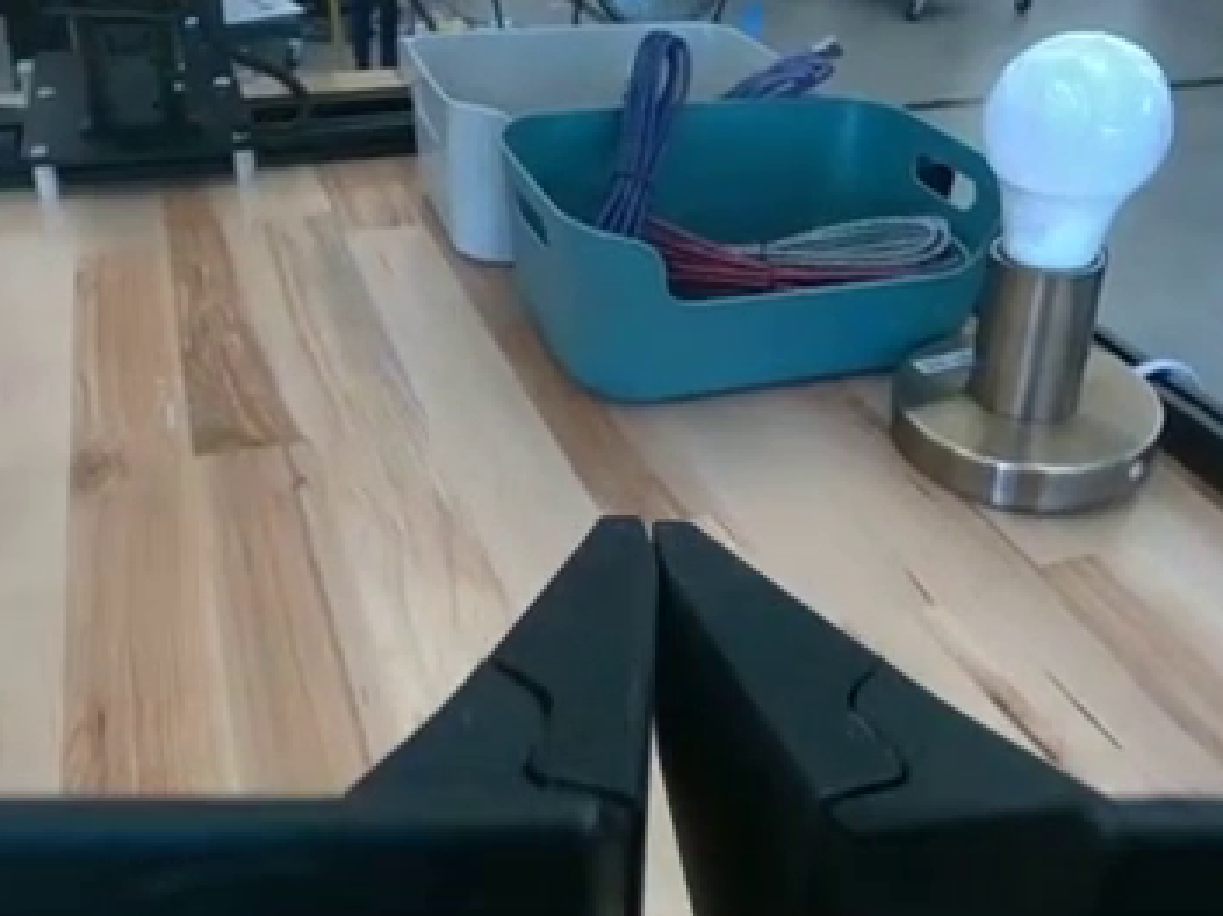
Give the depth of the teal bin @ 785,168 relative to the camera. 557 millimetres.
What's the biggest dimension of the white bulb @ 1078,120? 77 millimetres.
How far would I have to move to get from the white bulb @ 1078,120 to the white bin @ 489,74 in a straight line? 355 millimetres.
